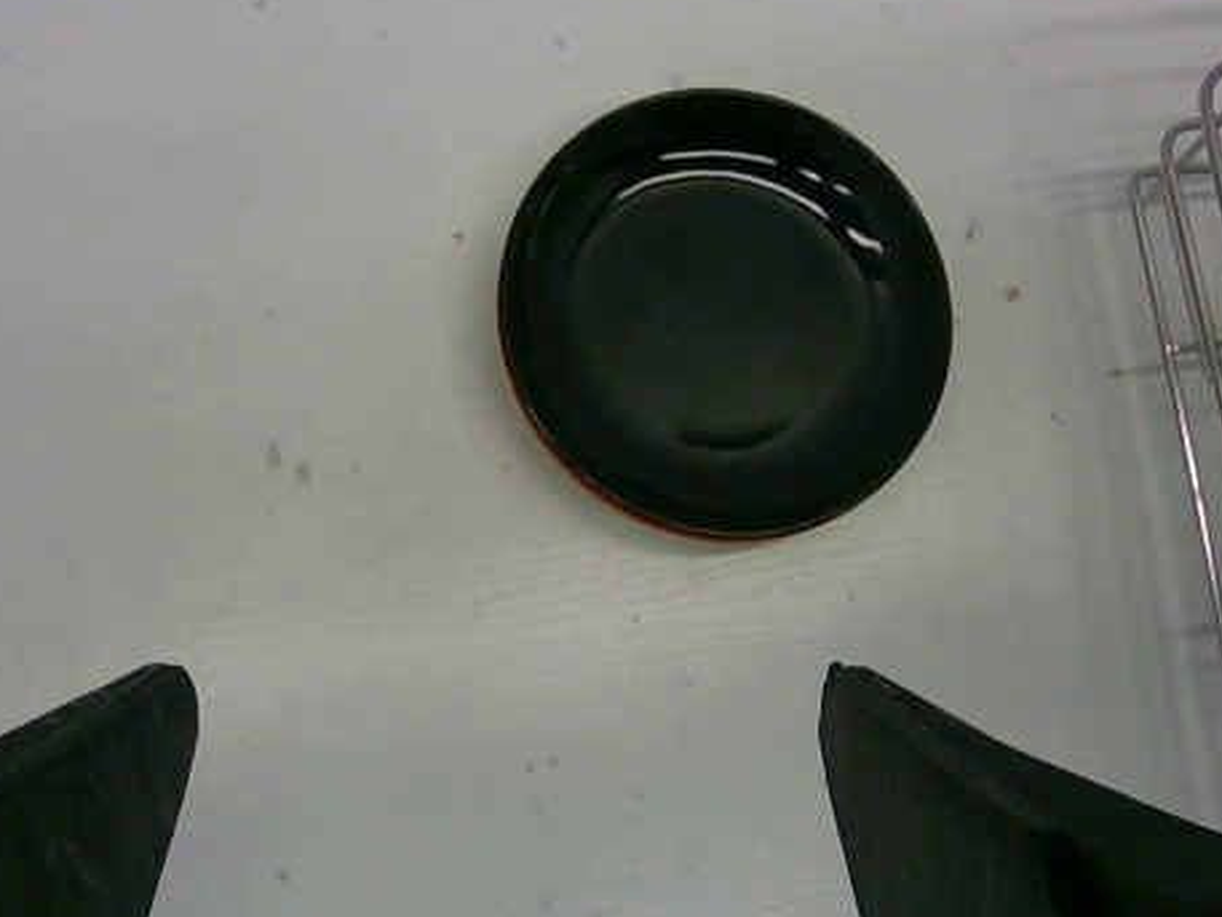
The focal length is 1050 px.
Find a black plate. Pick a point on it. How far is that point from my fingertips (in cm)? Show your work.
Where the fingertips would meet: pixel (503, 688), depth ≈ 14.9 cm
Black plate: pixel (725, 306), depth ≈ 34.8 cm
Ahead = object depth − fingertip depth = 34.8 − 14.9 = 19.9 cm
Right of the fingertips ≈ 6.6 cm
Down from the fingertips ≈ -10.5 cm
Distance = √(ahead² + right² + down²) = √(19.9² + 6.6² + (-10.5)²) = 23.4 cm
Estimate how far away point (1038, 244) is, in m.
0.375
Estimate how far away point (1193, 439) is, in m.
0.372
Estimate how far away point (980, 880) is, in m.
0.096
